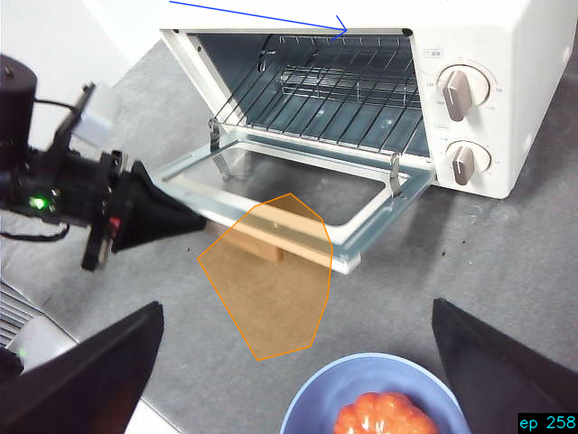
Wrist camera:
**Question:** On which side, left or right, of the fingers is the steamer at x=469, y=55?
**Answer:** right

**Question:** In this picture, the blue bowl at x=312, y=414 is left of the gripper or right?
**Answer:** right

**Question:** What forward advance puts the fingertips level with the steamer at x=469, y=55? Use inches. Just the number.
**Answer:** 7.2

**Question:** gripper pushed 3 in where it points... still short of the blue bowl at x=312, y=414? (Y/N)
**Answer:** Y

